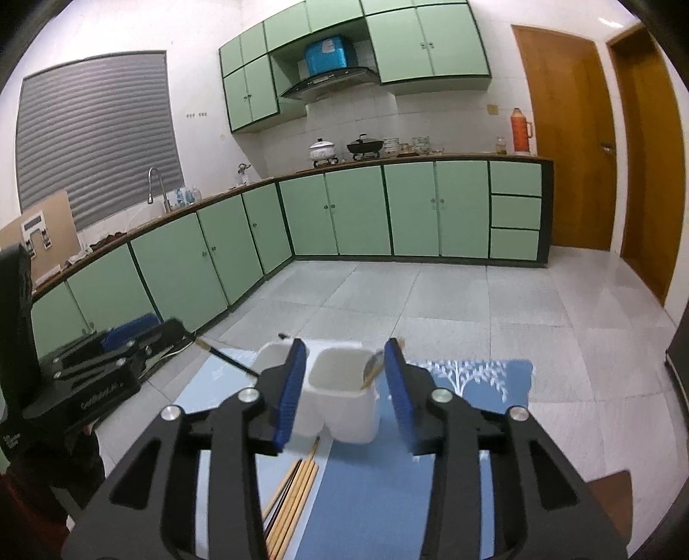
### Is the wooden-handled spoon at <373, 368> or the grey tiled floor at <431, 297> the nearer one?
The wooden-handled spoon

### what depth is point <367, 87> at
A rough figure will do.
Roughly 1.9 m

### is point <158, 278> closer than 0.68 m to the camera
Yes or no?
No

